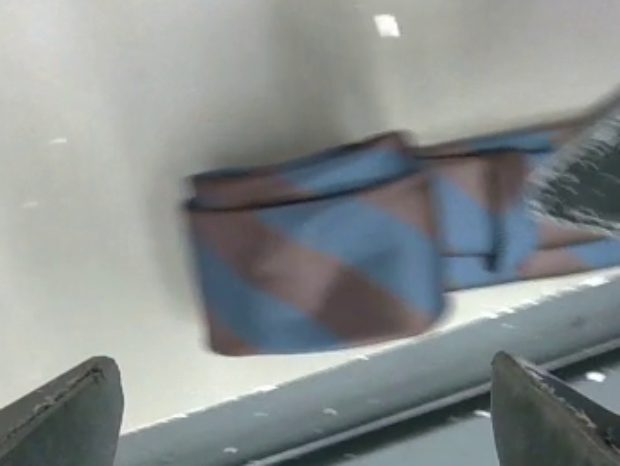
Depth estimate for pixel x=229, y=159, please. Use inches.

roughly 9.8 in

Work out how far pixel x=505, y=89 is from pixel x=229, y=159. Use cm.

roughly 10.7 cm

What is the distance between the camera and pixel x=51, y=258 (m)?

roughly 0.240 m

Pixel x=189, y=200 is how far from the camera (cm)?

roughly 21.9 cm

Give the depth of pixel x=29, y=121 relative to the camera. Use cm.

roughly 23.0 cm

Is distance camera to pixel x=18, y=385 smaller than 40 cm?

yes

